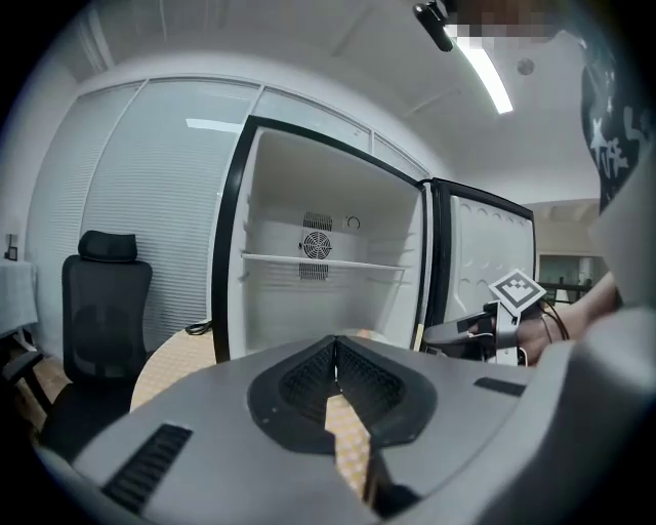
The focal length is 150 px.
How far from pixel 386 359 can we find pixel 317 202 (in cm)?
41.8

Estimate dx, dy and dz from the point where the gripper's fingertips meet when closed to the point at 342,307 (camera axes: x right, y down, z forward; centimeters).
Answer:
(3.2, 9.3, 37.9)

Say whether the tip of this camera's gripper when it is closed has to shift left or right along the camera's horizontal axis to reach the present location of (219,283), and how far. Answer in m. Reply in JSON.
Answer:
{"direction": "left", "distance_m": 0.153}

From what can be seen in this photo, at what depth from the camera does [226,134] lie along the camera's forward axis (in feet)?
2.363

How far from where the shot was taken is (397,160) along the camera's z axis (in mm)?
1479

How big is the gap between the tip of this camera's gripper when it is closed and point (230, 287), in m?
0.160

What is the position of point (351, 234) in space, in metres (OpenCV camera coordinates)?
(0.067, -0.091, 0.499)

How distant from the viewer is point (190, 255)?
2.191ft

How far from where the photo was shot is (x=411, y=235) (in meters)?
0.354

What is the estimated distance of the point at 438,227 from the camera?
0.996 ft

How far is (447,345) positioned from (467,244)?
0.851 feet

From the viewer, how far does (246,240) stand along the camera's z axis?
22.2 cm

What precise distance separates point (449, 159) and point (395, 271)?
340.7cm

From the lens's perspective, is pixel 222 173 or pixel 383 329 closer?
pixel 383 329

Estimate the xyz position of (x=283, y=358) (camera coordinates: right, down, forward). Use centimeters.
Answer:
(-2.6, 5.4, 7.6)

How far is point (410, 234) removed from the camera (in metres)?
0.357

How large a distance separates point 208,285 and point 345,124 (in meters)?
1.683

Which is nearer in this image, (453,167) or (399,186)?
(399,186)

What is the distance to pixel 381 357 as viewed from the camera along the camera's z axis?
0.246ft

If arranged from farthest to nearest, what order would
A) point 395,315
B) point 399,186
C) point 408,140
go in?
point 408,140
point 395,315
point 399,186

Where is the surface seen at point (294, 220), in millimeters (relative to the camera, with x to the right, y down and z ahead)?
(-101, -116, 420)

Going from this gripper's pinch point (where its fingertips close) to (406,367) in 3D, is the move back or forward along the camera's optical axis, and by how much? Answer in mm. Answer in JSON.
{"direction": "back", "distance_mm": 47}

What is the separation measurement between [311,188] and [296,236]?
0.138 metres

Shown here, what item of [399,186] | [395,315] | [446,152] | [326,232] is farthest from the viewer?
[446,152]

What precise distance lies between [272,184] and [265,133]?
0.441 feet

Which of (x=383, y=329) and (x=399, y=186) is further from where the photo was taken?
(x=383, y=329)

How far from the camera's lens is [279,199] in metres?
0.381
